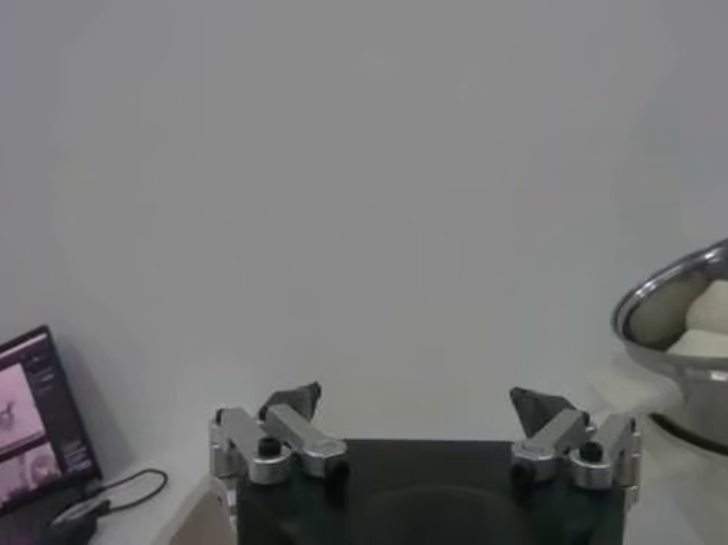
nearer the camera? the point at (688, 211) or the point at (42, 51)

Of the two, the point at (688, 211) and the point at (42, 51), the one nearest the camera is the point at (688, 211).

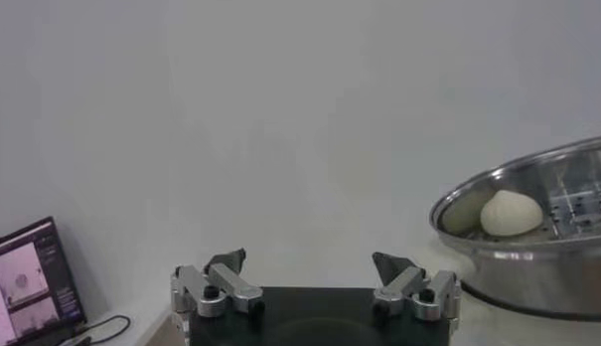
nearer the camera? the steamer at (535, 231) or the point at (49, 233)

Of the two, the steamer at (535, 231) and the point at (49, 233), the one nearest the camera is the steamer at (535, 231).

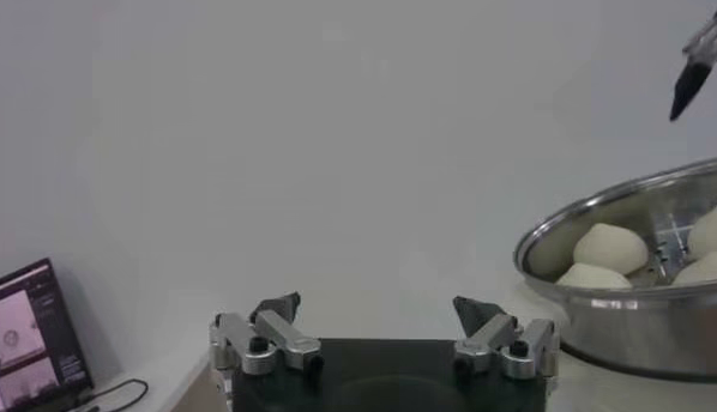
nearer the camera? the point at (651, 206) or the steamer wall at (631, 326)

Of the two, the point at (651, 206) and the steamer wall at (631, 326), the one nearest the camera is the steamer wall at (631, 326).

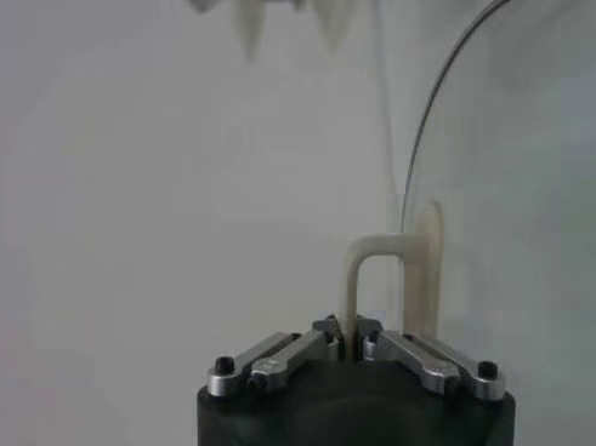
nearer the camera? the point at (541, 27) or the point at (484, 337)

Of the two, the point at (541, 27) and the point at (484, 337), the one nearest the camera is the point at (541, 27).

